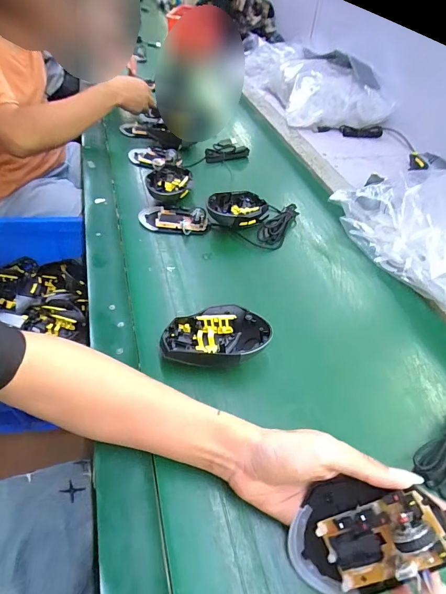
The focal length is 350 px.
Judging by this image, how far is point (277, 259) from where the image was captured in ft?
1.716

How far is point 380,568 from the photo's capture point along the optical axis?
242 millimetres

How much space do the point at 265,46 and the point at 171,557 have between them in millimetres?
1188

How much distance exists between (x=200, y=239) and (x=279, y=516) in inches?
15.06

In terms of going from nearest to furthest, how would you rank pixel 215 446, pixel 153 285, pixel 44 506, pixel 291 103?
1. pixel 215 446
2. pixel 44 506
3. pixel 153 285
4. pixel 291 103

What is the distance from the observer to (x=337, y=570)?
25.5 centimetres

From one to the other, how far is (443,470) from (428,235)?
31.7 centimetres

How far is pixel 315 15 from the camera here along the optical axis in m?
1.057

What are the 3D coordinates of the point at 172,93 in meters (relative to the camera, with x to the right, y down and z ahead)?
(-0.134, -0.539, 0.923)

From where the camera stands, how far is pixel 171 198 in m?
0.570

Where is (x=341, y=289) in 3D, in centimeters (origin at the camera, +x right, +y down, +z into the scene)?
(16.4, -1.1, 48.5)

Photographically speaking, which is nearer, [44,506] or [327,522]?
[327,522]

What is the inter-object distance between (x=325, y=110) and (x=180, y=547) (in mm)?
900

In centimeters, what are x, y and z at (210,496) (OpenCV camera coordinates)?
(-1.1, 17.3, 30.2)

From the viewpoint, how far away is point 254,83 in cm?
106.7

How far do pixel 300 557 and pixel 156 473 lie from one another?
13.3 centimetres

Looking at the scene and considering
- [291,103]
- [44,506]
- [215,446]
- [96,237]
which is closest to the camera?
[215,446]

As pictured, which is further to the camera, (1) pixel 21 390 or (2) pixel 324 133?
(2) pixel 324 133

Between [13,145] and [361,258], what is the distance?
0.672 m

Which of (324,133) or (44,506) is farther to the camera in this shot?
(324,133)

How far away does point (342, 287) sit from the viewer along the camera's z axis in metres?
0.488

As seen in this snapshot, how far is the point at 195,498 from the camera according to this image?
11.80 inches

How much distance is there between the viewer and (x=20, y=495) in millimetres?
366
